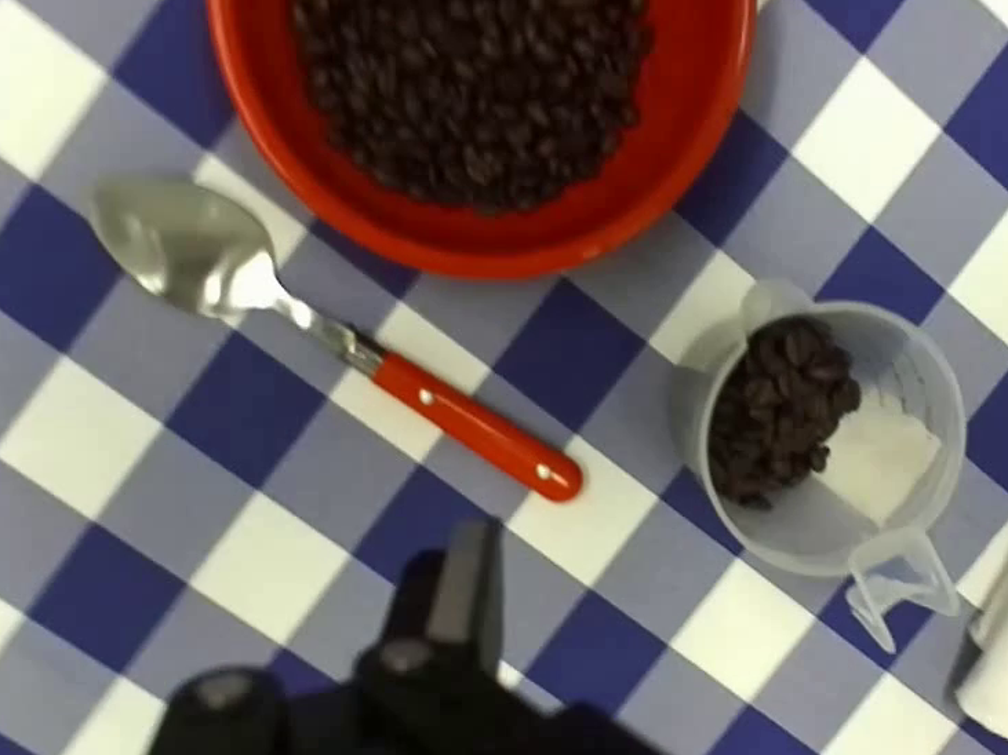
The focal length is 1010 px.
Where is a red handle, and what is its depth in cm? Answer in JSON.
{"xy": [512, 451], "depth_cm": 36.9}
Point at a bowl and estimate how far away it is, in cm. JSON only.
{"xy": [451, 241], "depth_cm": 32.4}
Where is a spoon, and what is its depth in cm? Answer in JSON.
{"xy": [181, 234], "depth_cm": 34.8}
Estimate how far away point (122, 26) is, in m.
0.341
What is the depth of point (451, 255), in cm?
31.3
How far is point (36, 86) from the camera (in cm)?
34.1
